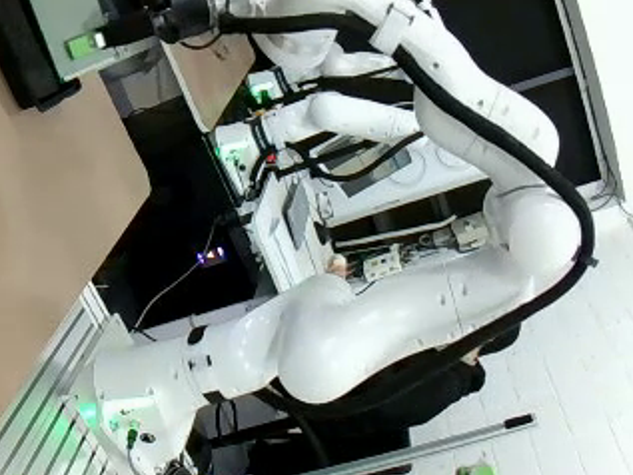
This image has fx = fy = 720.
- How far does the camera sit from the spot at pixel (580, 52)? Report lengths in feet. No need to be exact.
- ~15 feet
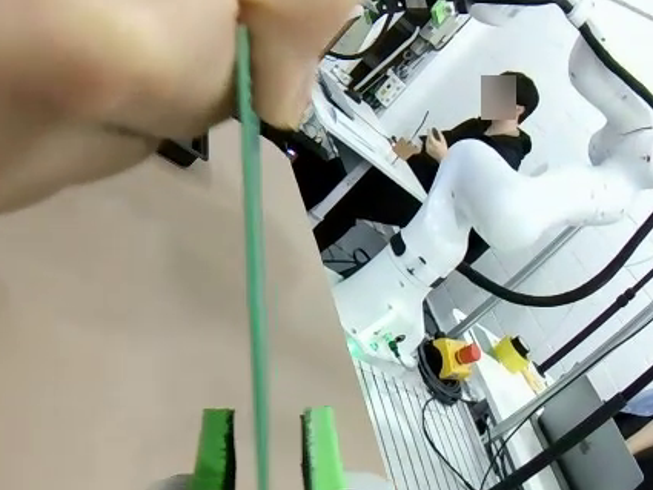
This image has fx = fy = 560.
- How far does the camera sit from the spot at pixel (641, 358)? Report lengths in feet. No need to be exact.
- ~8 feet
